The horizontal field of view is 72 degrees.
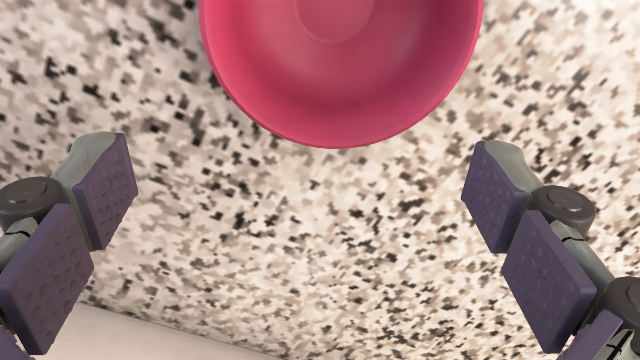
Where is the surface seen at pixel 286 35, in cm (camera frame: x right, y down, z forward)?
(-1.3, -5.4, 16.4)

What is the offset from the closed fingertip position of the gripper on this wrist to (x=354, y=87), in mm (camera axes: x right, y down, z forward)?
(19, -31, 31)

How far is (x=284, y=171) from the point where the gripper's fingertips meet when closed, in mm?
72

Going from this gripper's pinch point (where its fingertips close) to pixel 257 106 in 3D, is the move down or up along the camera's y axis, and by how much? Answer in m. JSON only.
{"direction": "up", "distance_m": 0.020}

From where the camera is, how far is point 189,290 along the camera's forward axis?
257mm

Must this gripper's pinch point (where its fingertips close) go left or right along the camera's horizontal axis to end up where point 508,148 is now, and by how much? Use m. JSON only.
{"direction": "right", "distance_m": 0.061}

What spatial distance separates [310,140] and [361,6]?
0.054m

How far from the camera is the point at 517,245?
0.365 ft

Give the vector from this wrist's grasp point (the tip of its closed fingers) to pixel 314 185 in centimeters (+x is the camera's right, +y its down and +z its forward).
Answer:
(0.3, 0.7, 7.7)

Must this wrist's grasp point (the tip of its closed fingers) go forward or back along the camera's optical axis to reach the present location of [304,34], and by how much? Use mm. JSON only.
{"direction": "forward", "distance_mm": 26}

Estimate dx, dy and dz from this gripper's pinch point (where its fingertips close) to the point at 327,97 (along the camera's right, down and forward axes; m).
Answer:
(0.008, -0.027, 0.030)

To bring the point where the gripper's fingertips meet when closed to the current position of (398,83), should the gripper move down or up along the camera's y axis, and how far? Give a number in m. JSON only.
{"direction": "up", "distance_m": 0.031}

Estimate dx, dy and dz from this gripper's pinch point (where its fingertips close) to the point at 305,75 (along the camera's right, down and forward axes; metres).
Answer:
(0.000, -0.036, 0.030)

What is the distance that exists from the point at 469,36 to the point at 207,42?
0.266 feet

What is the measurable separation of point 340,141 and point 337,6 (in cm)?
5.1

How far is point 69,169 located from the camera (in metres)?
0.112

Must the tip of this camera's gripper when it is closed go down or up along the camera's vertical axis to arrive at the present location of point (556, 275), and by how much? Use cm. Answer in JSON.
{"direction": "down", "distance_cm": 2.5}

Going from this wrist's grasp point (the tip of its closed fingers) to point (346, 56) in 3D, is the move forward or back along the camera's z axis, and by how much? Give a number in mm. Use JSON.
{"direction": "forward", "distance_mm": 30}

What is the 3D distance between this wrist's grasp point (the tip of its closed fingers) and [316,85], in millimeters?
45

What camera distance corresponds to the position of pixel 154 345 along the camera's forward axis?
0.260 m
